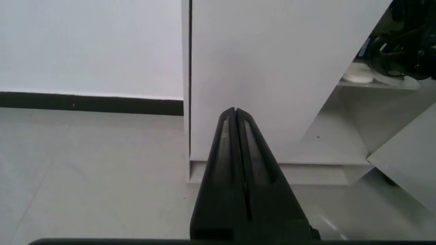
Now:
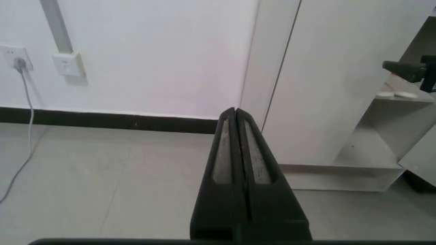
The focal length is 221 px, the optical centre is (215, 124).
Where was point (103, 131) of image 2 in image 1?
[35, 112]
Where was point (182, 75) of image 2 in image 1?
[111, 47]
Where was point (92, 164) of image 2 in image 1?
[17, 152]
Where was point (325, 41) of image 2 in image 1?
out of view
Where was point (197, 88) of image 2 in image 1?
[132, 63]
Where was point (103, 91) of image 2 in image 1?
[22, 67]
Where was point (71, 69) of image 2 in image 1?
out of view
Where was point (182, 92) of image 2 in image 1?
[115, 68]
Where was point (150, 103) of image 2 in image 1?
[81, 81]
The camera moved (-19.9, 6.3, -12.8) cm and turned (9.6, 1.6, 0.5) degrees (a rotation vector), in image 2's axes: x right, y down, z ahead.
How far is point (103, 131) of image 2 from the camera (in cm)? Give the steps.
Match in image 1: (35, 112)
Lens distortion: small
With the camera's turn undone = (35, 112) rotated by (-9.6, -1.6, -0.5) degrees = (23, 151)
Parallax in x = 23 - 103 = -80 px
Pixels from centre = 23 - 215 = -192 px
Depth = (focal length × move right - pixels from centre × move ahead) / parallax = (221 × (-19.9) - (-192) × (-12.8)) / (-80) = (-4397.9 - 2457.6) / (-80) = -6855.5 / (-80) = 85.7 cm
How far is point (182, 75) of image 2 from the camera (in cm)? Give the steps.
Match in image 1: (111, 47)
Lens distortion: small
With the camera's turn undone = (111, 47) rotated by (-9.6, -1.6, -0.5) degrees = (107, 87)
Parallax in x = 107 - 182 = -75 px
Pixels from centre = 107 - 215 = -108 px
Depth = (focal length × move right - pixels from centre × move ahead) / parallax = (221 × (-19.9) - (-108) × (-12.8)) / (-75) = (-4397.9 - 1382.4) / (-75) = -5780.3 / (-75) = 77.1 cm
